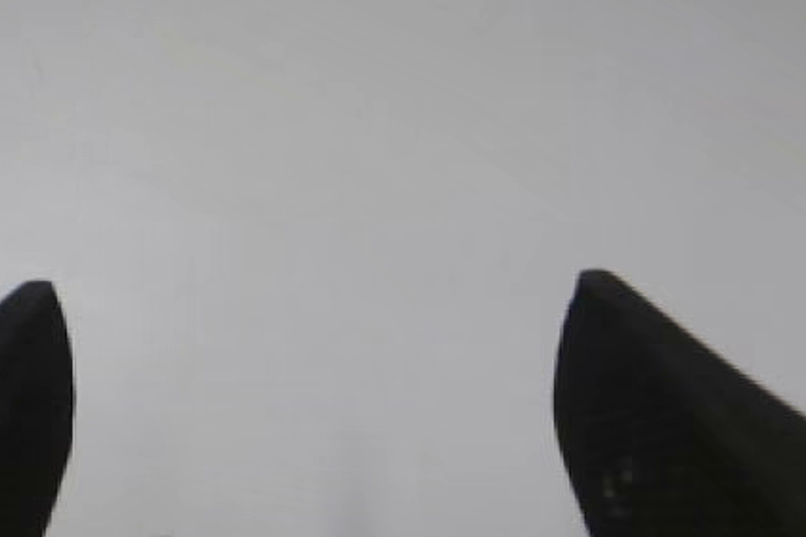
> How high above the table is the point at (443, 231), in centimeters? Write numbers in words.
zero centimetres
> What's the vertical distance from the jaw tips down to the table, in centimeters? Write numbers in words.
seventeen centimetres
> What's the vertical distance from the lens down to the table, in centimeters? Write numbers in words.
twenty-nine centimetres
